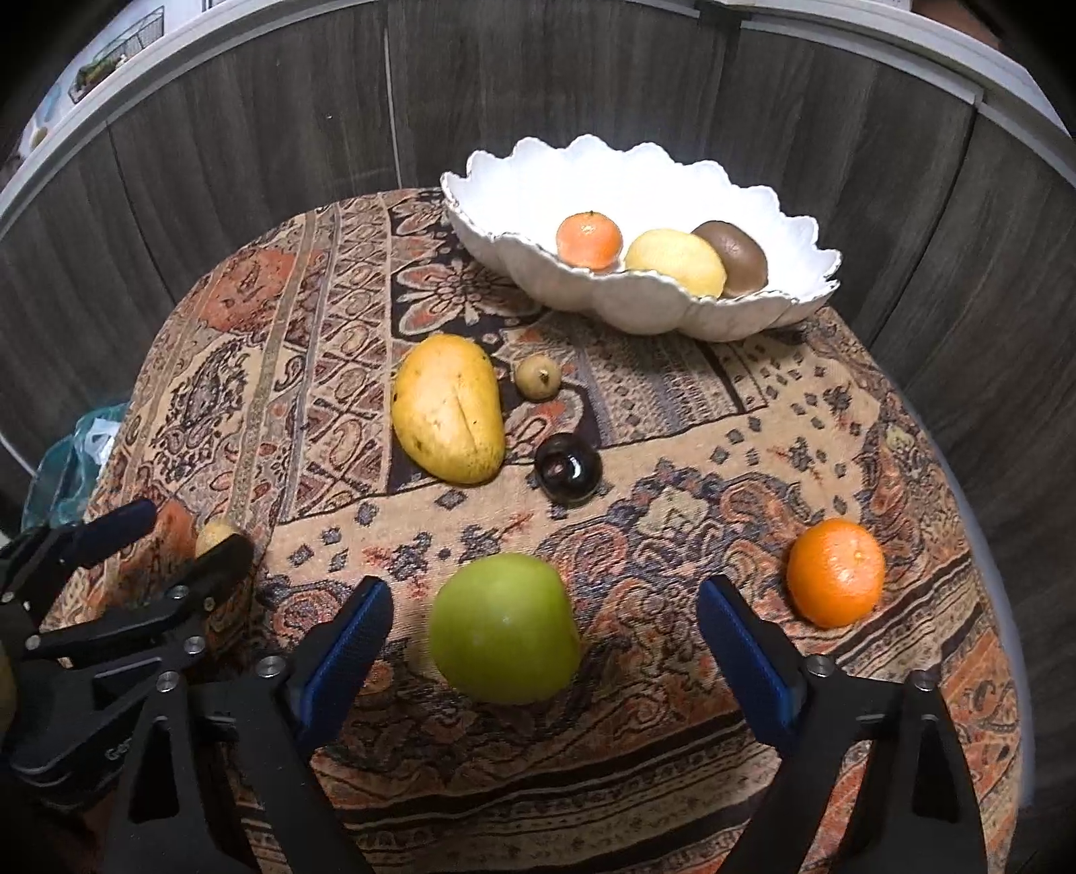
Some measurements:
the dark plum width across: 2.9 cm.
the small yellowish fruit physical width: 2.3 cm.
the mango width estimate: 4.8 cm.
range the white scalloped bowl located at (x=672, y=316) to the orange located at (x=835, y=572): 13.4 cm.
distance from the dark plum located at (x=568, y=469) to the kiwi located at (x=733, y=259): 18.6 cm.
